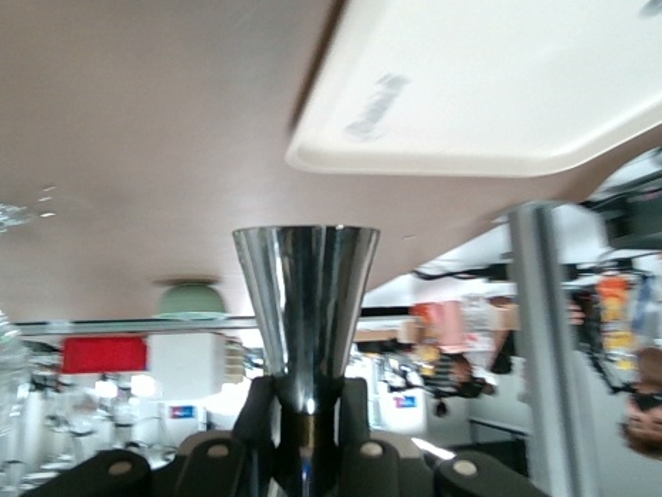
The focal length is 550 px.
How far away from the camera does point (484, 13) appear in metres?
0.233

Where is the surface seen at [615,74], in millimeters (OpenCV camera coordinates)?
(156, -95, 293)

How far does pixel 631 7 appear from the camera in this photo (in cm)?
23.3

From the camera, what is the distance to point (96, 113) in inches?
12.54

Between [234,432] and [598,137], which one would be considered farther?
[598,137]

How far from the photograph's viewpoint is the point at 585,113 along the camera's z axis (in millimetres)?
342

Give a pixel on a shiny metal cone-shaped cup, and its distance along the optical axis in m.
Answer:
(305,301), 0.138 m

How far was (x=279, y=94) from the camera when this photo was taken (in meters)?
0.306

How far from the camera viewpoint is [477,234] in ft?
2.273

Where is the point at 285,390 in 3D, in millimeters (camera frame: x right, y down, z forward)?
(-12, 37, 145)

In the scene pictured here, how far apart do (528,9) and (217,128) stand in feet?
0.651

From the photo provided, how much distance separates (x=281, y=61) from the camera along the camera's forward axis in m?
0.271

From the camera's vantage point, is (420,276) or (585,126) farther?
(420,276)

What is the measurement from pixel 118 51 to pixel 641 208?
0.492 metres

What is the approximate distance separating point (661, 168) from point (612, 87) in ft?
0.711

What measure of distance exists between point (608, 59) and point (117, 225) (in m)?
0.476

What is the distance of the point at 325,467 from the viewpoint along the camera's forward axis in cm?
14.2

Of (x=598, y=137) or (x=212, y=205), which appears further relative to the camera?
(x=212, y=205)
